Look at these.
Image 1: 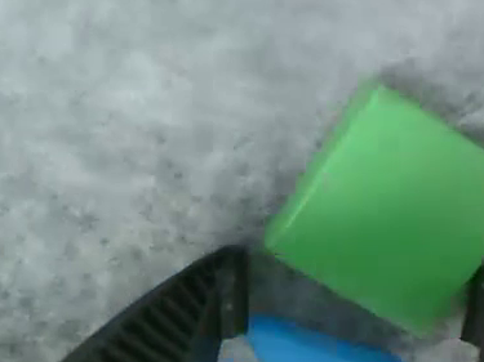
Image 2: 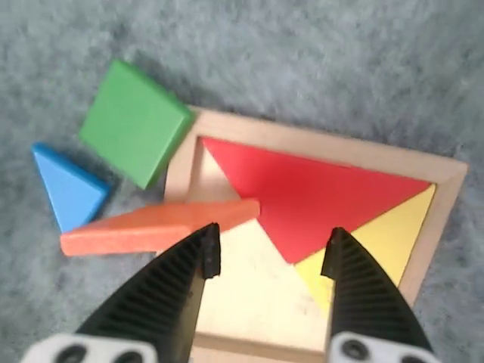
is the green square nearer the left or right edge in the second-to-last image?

Right

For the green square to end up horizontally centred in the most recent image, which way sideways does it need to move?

Right

